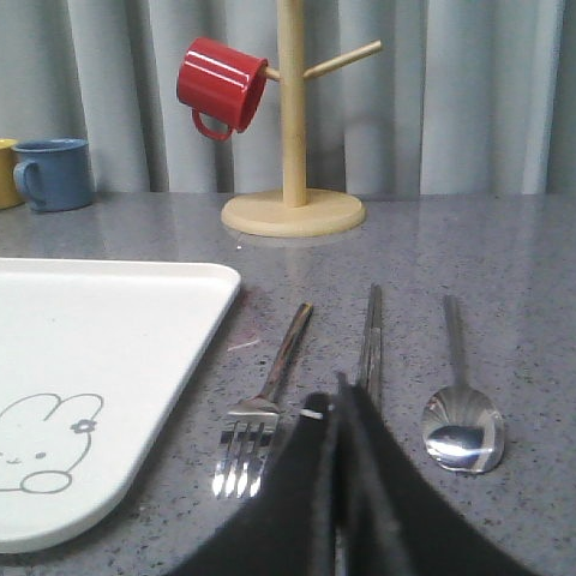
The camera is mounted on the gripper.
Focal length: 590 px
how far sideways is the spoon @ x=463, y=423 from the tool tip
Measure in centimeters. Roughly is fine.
right by 6 centimetres
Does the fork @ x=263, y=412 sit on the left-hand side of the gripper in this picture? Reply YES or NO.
YES
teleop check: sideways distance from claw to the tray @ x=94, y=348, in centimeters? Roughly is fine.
left by 14 centimetres
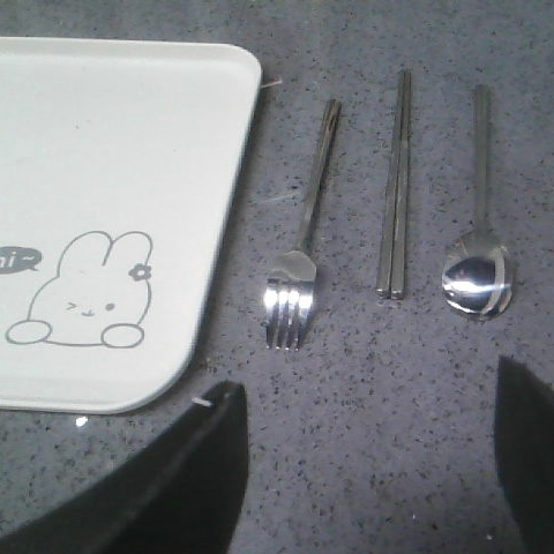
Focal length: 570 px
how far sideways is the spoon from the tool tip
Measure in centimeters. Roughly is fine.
right by 6 centimetres
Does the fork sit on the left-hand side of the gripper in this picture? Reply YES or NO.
YES
